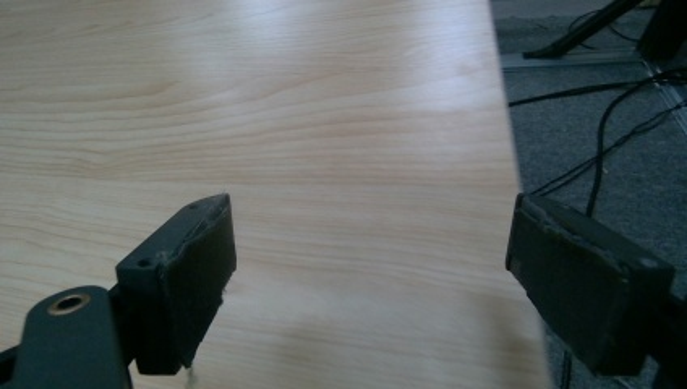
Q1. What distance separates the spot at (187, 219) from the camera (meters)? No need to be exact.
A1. ~0.08 meters

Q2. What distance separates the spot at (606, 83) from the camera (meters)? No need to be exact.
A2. ~1.12 meters

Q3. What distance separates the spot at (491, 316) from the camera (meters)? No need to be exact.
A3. ~0.11 meters

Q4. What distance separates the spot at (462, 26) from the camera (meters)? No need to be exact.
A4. ~0.22 meters

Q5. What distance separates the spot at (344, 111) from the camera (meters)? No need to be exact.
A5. ~0.18 meters

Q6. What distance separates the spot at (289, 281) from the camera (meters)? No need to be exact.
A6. ~0.13 meters

